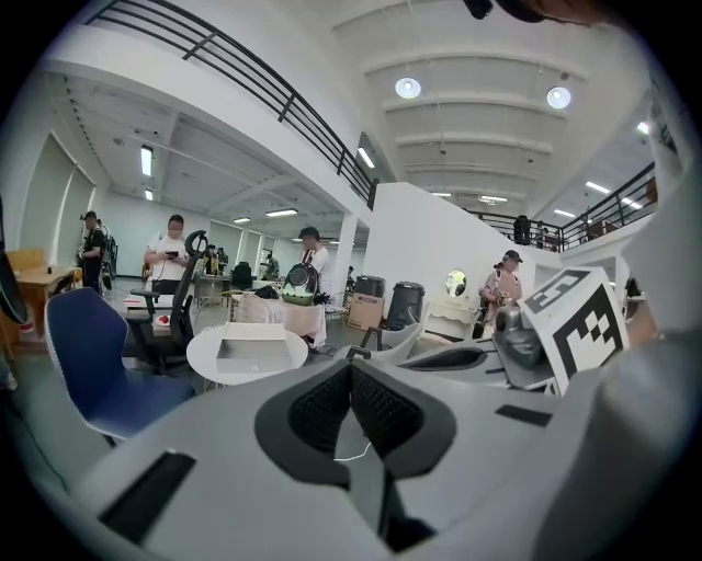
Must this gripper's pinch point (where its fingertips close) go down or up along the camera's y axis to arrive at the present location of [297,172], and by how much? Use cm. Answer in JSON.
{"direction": "up", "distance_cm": 159.4}

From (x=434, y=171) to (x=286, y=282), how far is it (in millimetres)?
7656

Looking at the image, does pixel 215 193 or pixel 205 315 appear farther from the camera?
pixel 215 193

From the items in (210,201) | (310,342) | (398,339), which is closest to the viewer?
(398,339)

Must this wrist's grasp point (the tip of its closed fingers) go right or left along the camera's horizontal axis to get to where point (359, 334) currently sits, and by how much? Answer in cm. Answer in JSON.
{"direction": "right", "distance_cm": 16.7}

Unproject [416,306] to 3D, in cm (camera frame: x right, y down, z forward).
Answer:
(123.8, 48.1, 291.9)

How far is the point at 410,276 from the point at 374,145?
3.966 m

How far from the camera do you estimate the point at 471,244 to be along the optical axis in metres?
3.177

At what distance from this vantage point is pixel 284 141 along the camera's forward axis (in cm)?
168.9

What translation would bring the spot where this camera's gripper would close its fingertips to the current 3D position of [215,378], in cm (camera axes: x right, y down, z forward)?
(-40.0, 23.6, 25.4)

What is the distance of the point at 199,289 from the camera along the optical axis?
293.4cm

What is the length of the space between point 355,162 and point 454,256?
10.316ft

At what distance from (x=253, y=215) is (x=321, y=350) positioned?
187.00 inches

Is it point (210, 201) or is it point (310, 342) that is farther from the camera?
point (210, 201)

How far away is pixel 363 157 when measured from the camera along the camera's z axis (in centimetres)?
496.1

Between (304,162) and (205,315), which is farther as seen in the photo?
(205,315)

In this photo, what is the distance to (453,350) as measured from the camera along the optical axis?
145mm

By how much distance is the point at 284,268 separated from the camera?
5.996 metres

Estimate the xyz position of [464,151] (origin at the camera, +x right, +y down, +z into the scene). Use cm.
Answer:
(407.6, -457.3, 426.0)

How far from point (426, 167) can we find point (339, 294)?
6424 mm

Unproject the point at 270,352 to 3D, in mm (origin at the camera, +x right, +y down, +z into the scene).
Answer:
(-301, 275, 566)

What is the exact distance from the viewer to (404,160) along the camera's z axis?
5.727 meters

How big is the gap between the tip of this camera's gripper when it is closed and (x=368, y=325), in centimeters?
309.3

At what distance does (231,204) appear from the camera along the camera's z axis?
12.265ft

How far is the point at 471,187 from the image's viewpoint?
19.329ft

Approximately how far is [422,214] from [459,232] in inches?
37.80

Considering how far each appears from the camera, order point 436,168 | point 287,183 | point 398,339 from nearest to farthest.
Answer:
point 398,339, point 287,183, point 436,168
